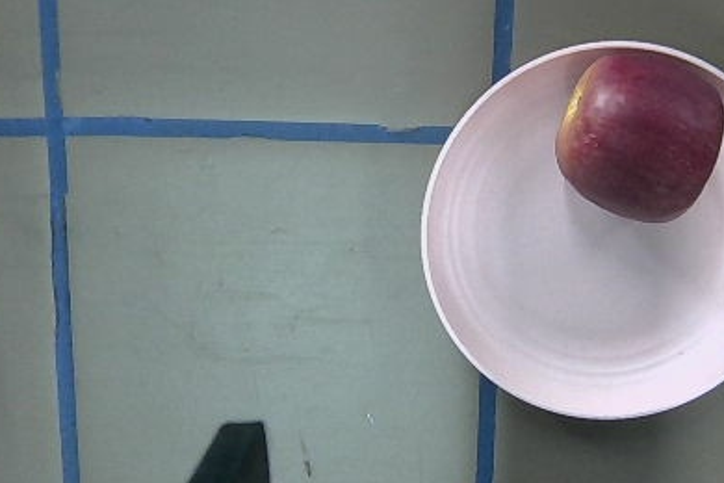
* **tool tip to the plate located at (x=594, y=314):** 12.8 inches
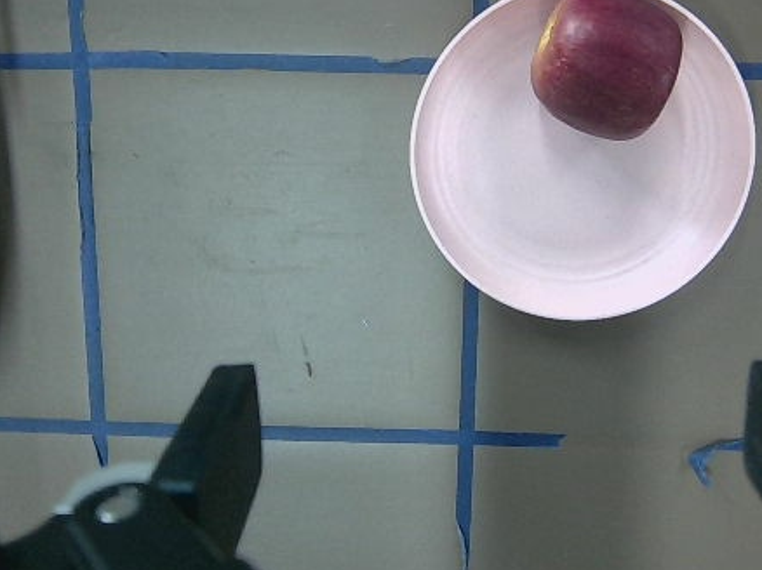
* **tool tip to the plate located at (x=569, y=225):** 13.4 inches
